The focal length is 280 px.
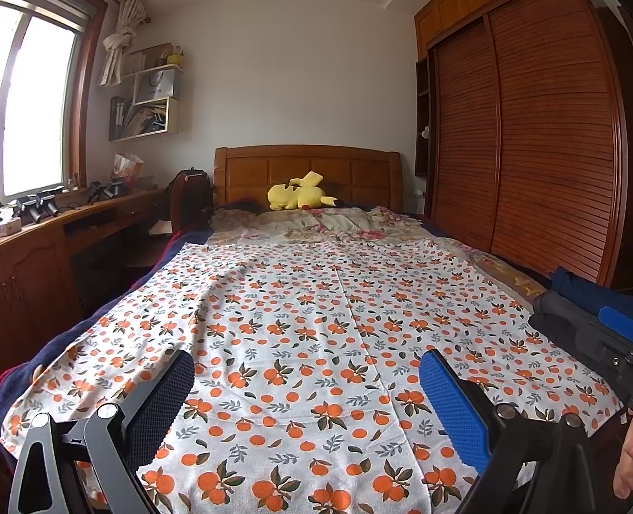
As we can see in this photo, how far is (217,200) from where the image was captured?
202.1 centimetres

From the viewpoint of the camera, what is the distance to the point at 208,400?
1.274ft

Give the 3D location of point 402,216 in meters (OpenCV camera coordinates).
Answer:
(0.635, -0.306, 1.962)

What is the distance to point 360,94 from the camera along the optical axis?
2.021 meters

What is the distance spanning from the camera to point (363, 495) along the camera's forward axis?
8.82 inches

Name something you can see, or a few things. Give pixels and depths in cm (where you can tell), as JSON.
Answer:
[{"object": "yellow plush toy", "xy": [300, 193], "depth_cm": 192.1}, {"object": "cluttered desk", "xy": [40, 233]}, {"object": "wooden wardrobe", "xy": [534, 152]}, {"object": "wooden headboard", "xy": [306, 166], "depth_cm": 206.9}]

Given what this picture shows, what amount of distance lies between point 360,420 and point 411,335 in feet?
0.947

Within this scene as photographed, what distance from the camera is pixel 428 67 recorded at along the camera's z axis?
5.167 ft

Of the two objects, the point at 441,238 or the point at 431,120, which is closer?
the point at 441,238

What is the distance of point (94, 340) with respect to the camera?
48.1 cm

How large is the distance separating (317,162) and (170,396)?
7.046ft

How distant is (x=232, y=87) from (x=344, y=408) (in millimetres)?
2343

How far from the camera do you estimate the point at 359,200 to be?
2.132 metres

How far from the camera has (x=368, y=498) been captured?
0.724 feet

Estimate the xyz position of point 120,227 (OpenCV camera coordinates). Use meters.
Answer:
(-1.183, -0.198, 1.370)

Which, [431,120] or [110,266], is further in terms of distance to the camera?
[431,120]

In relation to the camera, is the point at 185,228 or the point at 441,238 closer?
the point at 441,238

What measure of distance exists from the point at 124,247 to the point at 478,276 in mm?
1875
